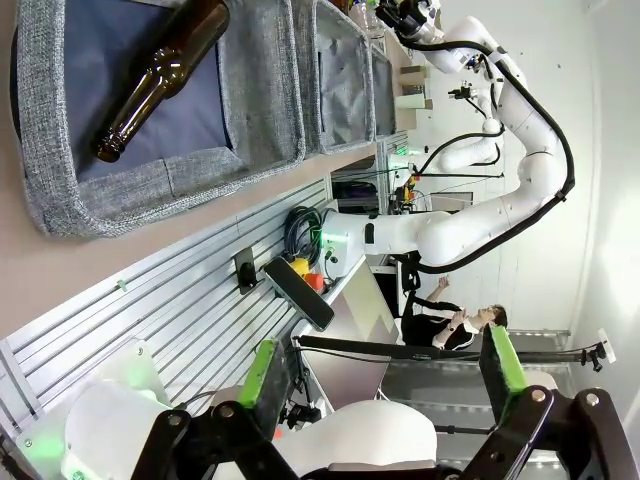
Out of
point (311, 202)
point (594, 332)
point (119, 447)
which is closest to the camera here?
point (119, 447)

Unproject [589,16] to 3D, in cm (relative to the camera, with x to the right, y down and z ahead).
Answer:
(252.1, -214.4, 219.1)

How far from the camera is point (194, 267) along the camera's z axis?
577mm

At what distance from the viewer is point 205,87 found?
356 millimetres

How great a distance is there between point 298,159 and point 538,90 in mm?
3363

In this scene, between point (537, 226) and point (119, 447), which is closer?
point (119, 447)

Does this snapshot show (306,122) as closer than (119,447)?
No

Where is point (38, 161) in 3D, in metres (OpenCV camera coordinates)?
(-0.165, -0.049, 0.162)

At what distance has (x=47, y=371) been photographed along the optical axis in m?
0.31

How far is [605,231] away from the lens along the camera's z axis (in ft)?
8.64

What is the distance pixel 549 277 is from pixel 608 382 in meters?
1.29

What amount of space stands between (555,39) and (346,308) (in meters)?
3.25

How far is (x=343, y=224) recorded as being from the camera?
3.290 feet

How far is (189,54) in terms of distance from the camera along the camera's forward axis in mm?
266

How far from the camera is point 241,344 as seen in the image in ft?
2.29

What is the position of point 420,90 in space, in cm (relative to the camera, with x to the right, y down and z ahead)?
(60.4, -93.3, 199.2)

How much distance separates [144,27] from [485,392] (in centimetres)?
351.3

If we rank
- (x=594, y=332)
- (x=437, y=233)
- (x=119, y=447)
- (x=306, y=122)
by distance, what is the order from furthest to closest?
(x=594, y=332) → (x=437, y=233) → (x=306, y=122) → (x=119, y=447)

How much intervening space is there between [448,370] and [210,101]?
3.60 meters

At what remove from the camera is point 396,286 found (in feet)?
7.58

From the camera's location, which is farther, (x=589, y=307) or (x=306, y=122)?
(x=589, y=307)

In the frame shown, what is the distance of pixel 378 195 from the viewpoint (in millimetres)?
2041

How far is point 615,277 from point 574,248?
25.72 inches
